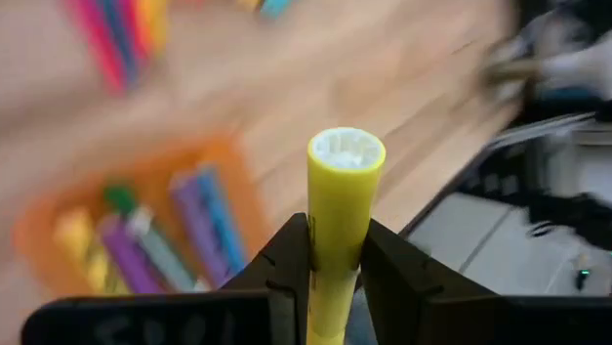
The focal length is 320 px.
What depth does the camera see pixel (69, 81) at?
Pixel (69, 81) sits about 0.204 m away.

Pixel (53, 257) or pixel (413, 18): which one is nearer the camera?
Pixel (53, 257) is closest.

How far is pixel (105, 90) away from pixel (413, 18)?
Looks like 0.345 m.

